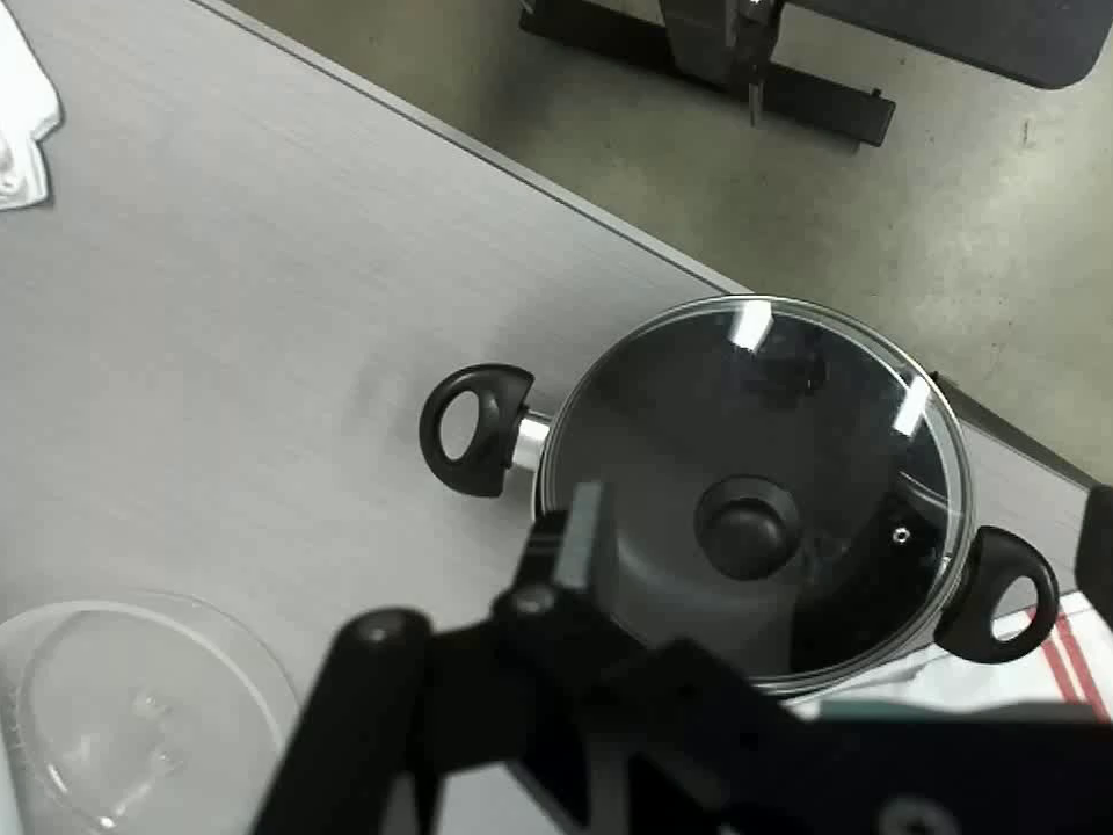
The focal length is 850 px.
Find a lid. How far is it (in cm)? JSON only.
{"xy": [758, 425], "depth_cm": 50.0}
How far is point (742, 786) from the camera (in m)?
0.079
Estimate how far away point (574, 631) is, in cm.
10.9
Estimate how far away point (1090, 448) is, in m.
1.473
